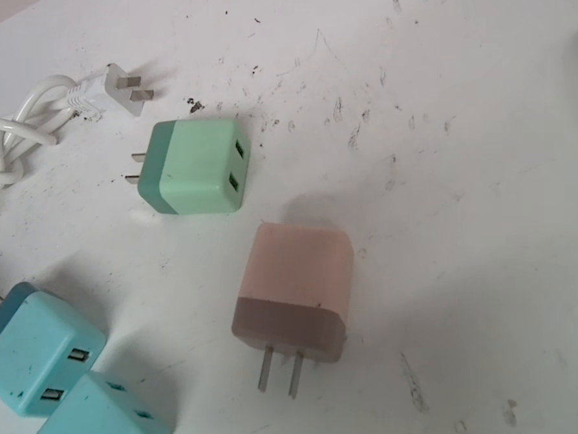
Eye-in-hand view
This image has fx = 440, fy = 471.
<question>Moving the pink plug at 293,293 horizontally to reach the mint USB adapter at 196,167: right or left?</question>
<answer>left</answer>
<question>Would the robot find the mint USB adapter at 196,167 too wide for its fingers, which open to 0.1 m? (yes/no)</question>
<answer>No</answer>
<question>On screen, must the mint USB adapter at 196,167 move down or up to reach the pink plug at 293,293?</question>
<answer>down</answer>
